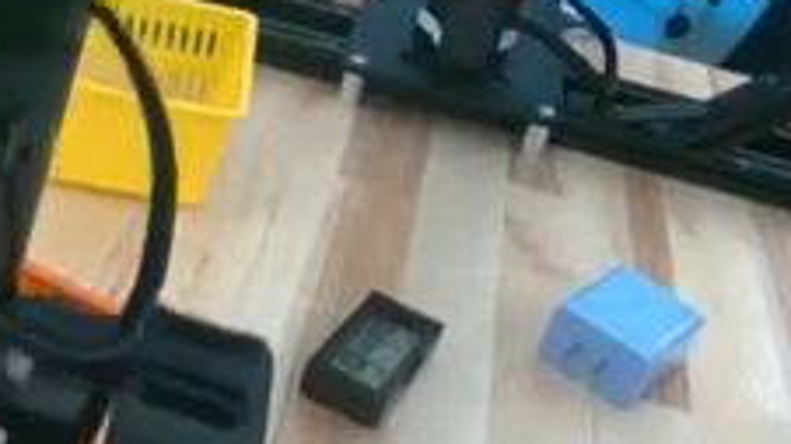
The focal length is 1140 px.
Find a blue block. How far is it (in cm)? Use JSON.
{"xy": [624, 326], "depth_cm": 46.9}
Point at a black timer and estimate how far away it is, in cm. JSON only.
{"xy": [358, 372], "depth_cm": 43.3}
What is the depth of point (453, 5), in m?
0.619
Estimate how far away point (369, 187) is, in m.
0.571
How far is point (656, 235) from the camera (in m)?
0.587
